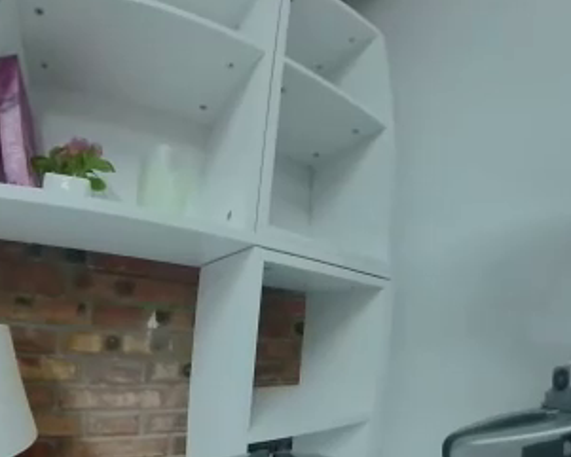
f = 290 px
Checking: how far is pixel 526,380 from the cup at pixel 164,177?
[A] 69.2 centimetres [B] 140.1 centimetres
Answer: A
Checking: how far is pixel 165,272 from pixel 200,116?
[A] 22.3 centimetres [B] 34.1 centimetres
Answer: B
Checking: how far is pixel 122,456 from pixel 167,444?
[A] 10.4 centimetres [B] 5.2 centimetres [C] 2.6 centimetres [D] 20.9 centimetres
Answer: A
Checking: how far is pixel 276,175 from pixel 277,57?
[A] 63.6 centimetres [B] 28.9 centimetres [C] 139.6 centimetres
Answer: B
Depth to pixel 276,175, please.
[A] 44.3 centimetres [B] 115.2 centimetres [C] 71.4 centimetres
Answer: C
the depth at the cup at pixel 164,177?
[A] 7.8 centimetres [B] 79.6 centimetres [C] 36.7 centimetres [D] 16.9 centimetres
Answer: C
